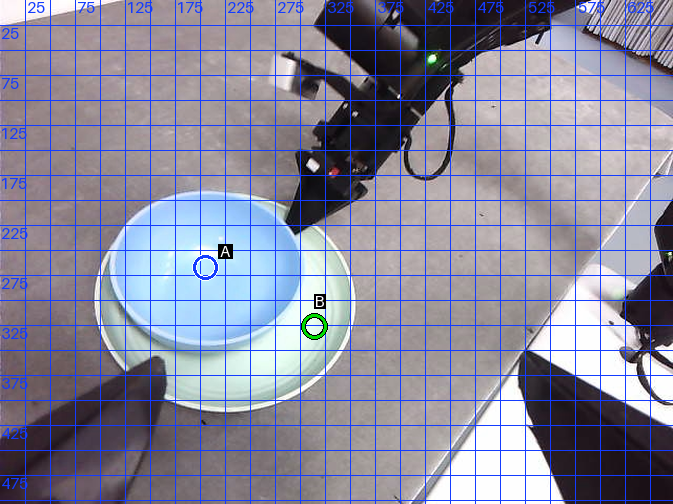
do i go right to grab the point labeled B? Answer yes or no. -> no
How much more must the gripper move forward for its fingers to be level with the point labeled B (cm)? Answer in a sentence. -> The point labeled B lies ahead of the gripper tips, along the gripper axis, by 27.4 cm.
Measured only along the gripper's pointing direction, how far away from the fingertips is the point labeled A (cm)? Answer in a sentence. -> Projected onto the approach axis, the distance from the fingertips to the point labeled A comes to 29.6 cm.
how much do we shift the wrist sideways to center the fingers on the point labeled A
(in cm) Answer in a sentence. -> To be in line with the point labeled A, the fingertips should slide 12.7 cm to the left.
